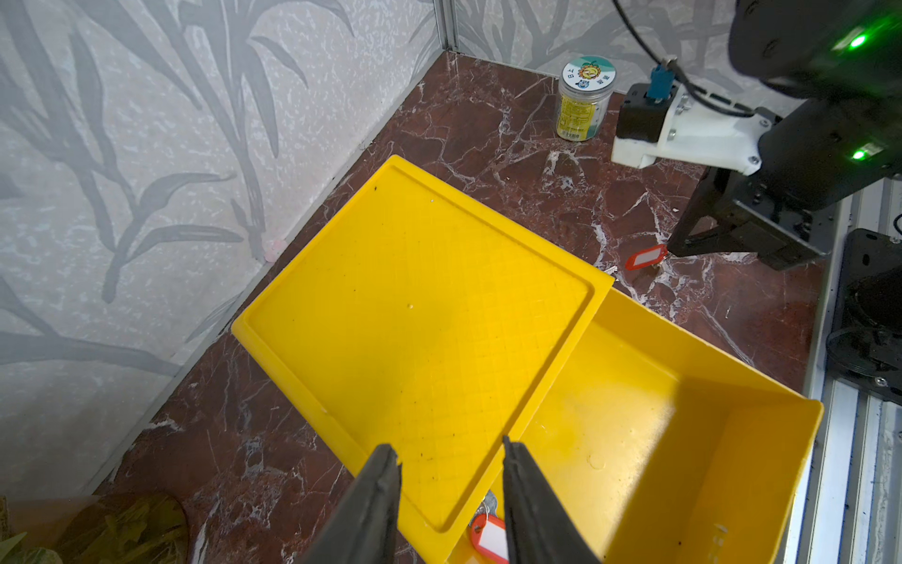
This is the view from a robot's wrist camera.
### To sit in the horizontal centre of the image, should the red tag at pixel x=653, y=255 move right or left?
left

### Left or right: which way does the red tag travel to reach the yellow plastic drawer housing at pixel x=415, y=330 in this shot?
left

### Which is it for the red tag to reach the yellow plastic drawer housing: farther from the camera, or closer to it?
closer

